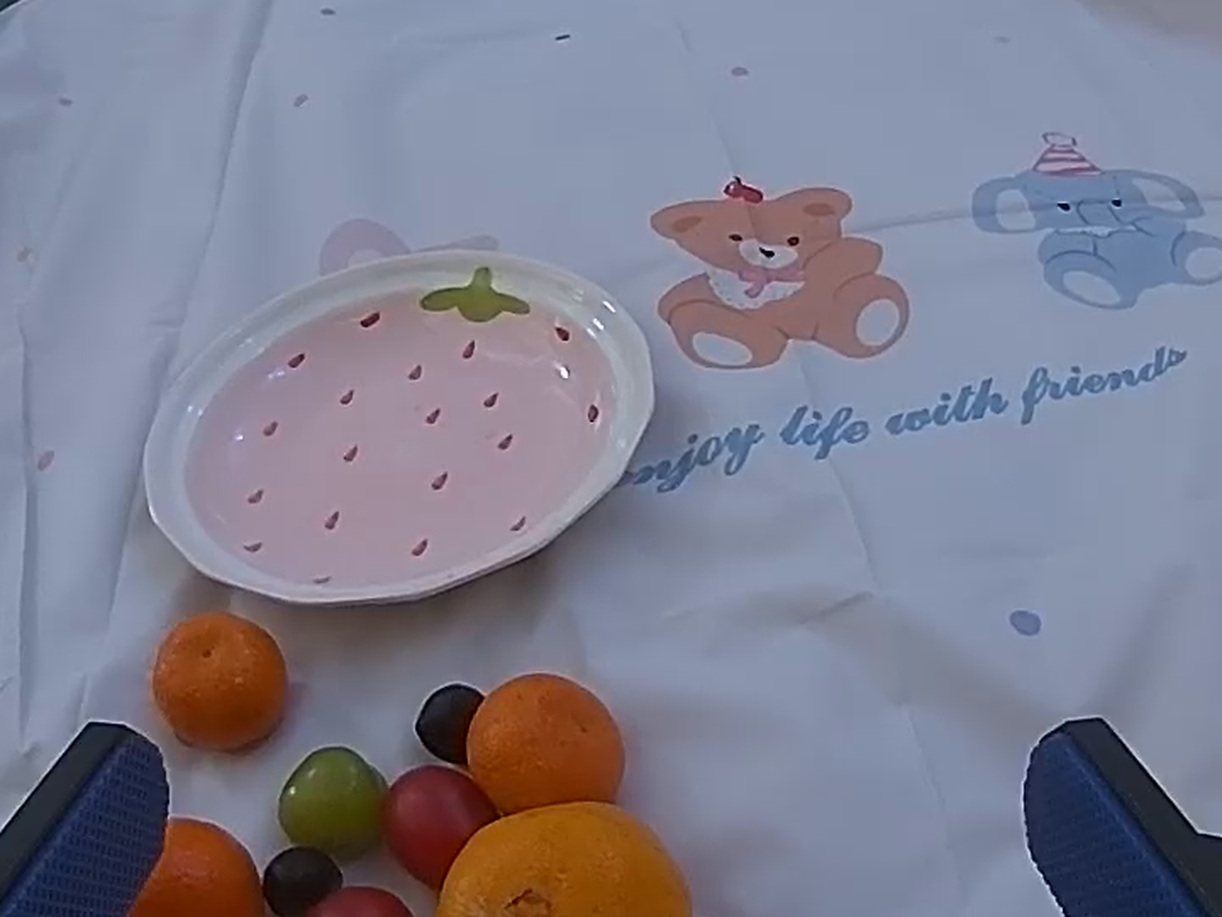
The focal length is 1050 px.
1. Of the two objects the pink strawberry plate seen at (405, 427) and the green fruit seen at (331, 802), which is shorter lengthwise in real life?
green fruit
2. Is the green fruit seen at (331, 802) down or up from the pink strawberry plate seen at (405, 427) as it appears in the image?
down
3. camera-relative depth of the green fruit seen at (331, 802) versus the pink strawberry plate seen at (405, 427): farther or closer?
closer
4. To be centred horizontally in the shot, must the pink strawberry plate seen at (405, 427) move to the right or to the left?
right
